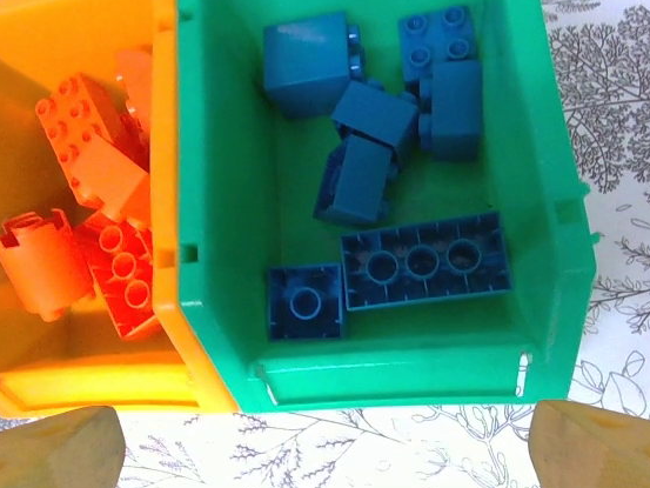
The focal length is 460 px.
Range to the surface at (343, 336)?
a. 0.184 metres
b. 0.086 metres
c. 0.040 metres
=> a.
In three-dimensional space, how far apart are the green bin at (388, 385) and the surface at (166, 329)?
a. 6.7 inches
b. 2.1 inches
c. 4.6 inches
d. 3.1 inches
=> d.
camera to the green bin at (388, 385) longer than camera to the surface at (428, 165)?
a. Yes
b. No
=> b.
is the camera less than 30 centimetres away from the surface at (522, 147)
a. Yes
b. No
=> a.
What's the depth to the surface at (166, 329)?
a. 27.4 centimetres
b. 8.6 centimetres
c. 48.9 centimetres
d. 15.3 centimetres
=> d.
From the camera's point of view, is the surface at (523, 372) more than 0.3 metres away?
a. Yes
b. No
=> b.
